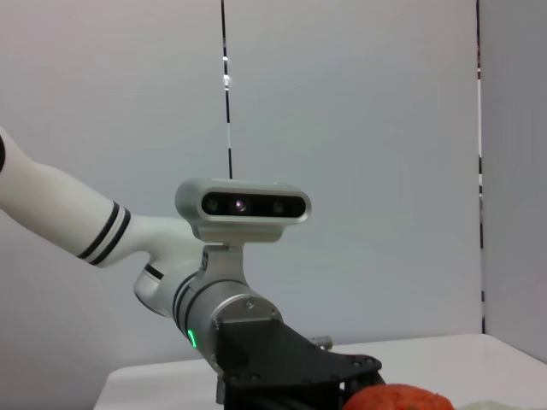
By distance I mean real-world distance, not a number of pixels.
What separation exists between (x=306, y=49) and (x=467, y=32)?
0.868ft

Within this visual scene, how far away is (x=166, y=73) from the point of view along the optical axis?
2.600 feet

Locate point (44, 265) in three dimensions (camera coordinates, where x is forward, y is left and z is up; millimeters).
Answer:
(770, 347, -87)

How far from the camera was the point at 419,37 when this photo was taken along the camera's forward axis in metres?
0.835

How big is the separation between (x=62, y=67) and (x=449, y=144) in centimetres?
61.2

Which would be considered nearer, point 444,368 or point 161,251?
point 161,251

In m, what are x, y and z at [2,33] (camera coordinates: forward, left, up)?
(0.755, 0.400, 0.250)

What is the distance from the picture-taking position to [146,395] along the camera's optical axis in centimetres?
66.3

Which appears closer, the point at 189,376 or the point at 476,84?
the point at 189,376

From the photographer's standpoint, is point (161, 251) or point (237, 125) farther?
point (237, 125)

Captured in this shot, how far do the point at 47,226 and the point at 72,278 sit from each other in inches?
13.96

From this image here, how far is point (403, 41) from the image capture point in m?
0.833

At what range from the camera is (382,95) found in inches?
32.82

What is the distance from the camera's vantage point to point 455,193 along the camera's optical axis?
2.807ft

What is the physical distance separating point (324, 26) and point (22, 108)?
471 millimetres

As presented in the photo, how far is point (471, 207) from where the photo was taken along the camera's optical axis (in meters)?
0.860

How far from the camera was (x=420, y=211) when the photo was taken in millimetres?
852

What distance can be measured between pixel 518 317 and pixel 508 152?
0.811 ft

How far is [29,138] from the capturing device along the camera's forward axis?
770 millimetres

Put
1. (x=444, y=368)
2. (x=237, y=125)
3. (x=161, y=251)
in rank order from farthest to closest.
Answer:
(x=237, y=125), (x=444, y=368), (x=161, y=251)

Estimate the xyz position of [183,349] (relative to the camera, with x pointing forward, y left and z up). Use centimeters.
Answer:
(81.8, 15.1, -22.6)

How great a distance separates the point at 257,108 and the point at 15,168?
443 mm

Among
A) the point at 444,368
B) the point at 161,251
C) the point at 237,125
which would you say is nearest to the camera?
the point at 161,251
